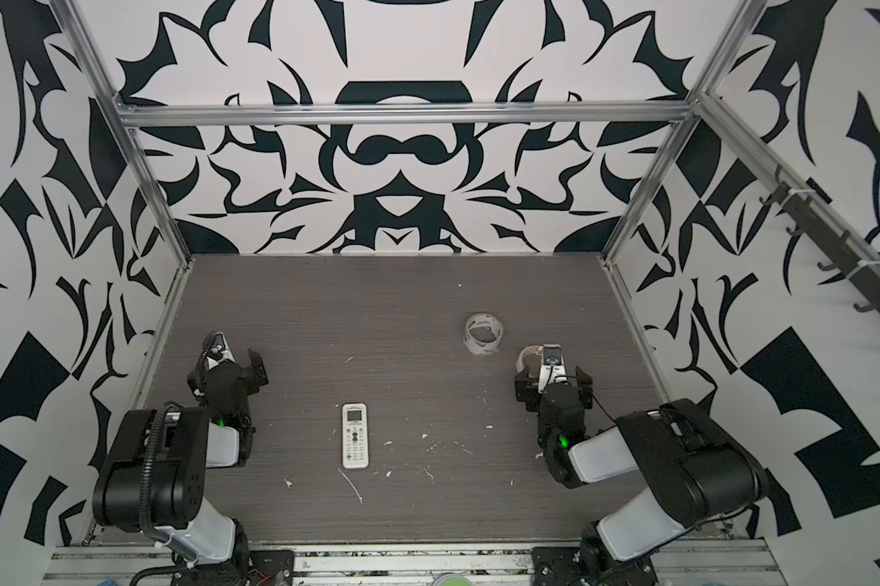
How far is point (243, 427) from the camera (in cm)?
75.0
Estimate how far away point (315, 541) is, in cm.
79.2
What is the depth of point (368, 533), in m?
0.80
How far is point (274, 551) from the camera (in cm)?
77.5
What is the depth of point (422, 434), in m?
0.92
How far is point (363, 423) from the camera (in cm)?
90.6
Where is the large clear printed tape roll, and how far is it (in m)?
(476, 347), 1.008 m
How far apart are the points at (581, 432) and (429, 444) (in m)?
0.29
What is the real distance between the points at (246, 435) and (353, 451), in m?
0.23
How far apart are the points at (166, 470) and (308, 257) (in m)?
0.83
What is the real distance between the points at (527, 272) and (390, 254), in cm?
38.7
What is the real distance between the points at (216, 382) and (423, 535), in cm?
45.1
